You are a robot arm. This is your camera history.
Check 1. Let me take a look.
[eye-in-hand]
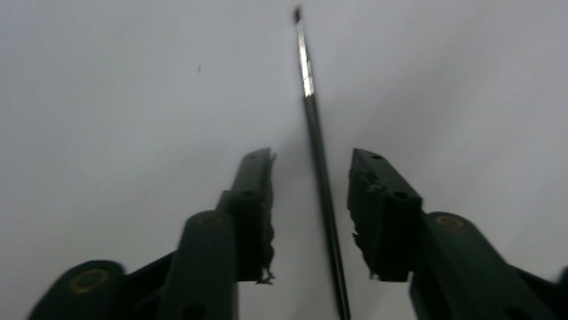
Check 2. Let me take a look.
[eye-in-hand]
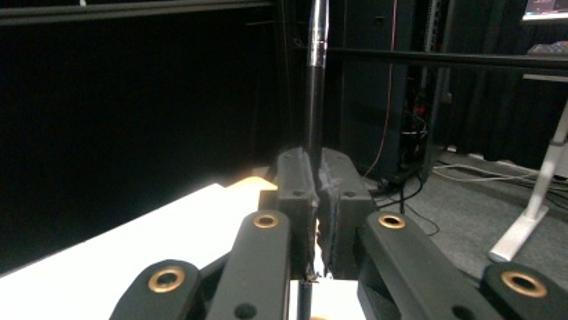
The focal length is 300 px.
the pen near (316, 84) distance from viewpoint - 98 mm.
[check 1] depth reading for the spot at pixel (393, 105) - 140 mm.
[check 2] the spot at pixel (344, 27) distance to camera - 1428 mm.
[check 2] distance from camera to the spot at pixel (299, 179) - 88 mm.
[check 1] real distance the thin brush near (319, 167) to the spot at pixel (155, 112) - 76 mm.
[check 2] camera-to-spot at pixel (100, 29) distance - 810 mm.
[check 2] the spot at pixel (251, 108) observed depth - 1353 mm.
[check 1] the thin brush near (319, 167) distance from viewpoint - 138 mm.
